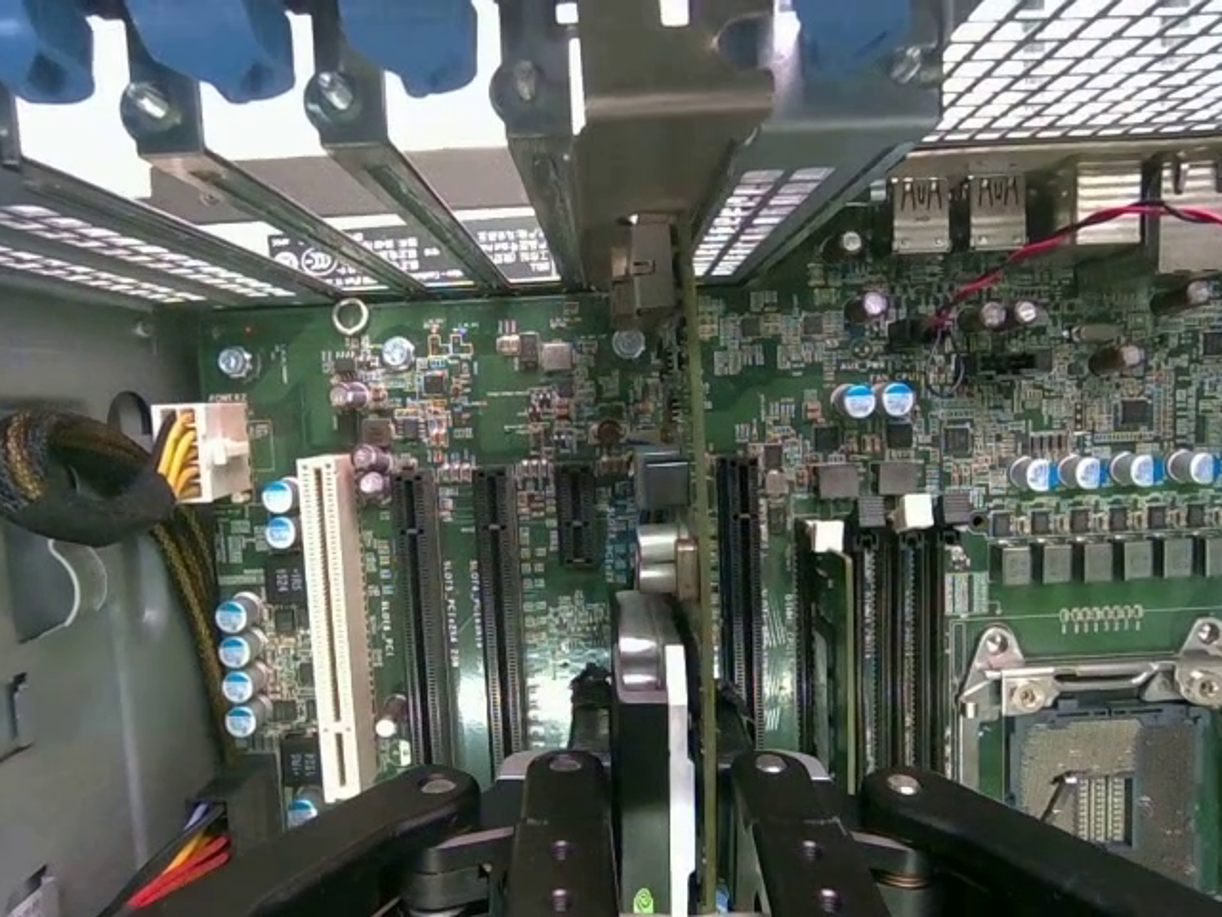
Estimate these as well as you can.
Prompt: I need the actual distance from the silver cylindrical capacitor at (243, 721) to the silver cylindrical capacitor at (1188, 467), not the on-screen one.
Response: 24.5 centimeters

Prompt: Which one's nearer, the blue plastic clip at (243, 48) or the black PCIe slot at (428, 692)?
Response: The blue plastic clip

